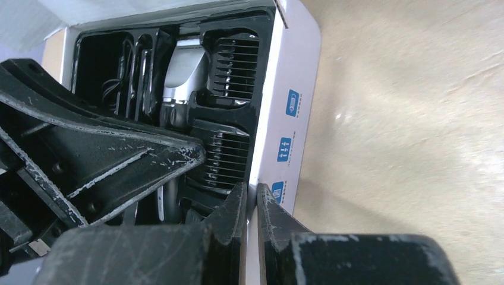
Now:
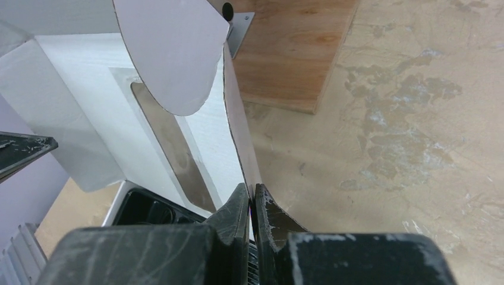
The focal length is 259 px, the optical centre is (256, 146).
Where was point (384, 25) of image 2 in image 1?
out of view
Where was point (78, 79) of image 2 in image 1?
out of view
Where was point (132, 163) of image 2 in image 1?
out of view
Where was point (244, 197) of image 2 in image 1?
on the gripper
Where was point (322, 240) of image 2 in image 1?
on the gripper
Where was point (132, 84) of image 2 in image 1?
out of view
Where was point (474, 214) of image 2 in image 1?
out of view
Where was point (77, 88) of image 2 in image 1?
out of view
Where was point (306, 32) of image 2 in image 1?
out of view
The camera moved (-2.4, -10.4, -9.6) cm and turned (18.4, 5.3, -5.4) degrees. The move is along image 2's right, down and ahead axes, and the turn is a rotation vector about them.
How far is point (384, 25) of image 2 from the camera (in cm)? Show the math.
Same point in image 1: out of view, so can't triangulate
Depth ≈ 34.9 cm
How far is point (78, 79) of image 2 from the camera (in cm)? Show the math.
Same point in image 1: out of view, so can't triangulate
Depth ≈ 25.3 cm
